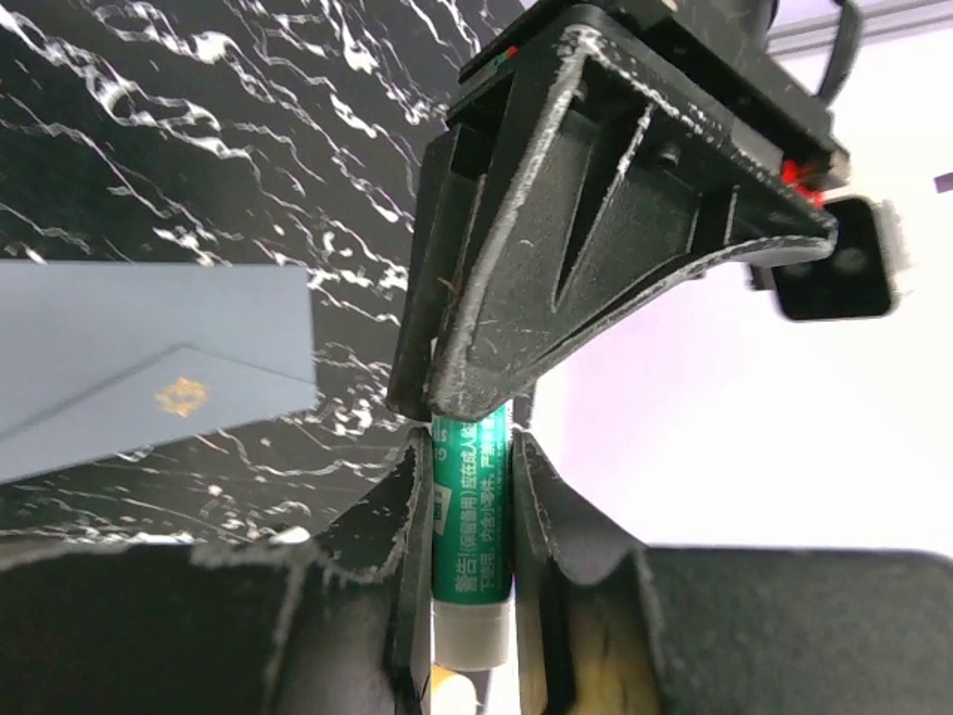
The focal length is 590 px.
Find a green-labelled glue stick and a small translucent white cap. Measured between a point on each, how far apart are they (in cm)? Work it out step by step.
Green-labelled glue stick: pixel (471, 453), depth ≈ 12.8 cm
Small translucent white cap: pixel (471, 633), depth ≈ 12.4 cm
Gap in the image plane ≈ 3.8 cm
Depth gap = 12.8 - 12.4 = 0.4 cm
Straight-line distance = sqrt(gap in the image plane^2 + depth gap^2) = sqrt(3.8^2 + 0.4^2) = 3.8 cm
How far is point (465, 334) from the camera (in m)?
0.120
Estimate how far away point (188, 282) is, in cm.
36.7
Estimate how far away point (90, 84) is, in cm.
31.6
